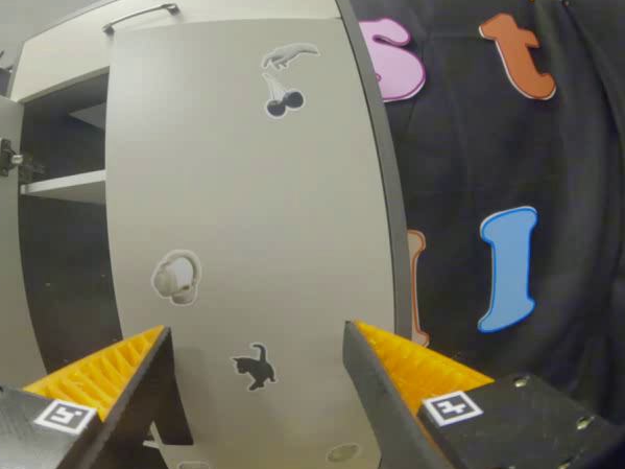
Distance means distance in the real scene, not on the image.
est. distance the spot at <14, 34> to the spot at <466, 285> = 217.9 cm.
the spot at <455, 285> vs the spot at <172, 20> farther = The spot at <455, 285>.
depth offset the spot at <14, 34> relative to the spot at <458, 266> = 21.5 cm.
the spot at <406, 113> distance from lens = 62.3 cm.
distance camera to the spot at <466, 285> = 66.0 cm.
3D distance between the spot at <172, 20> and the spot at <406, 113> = 48.1 cm.
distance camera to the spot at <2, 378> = 25.7 cm.
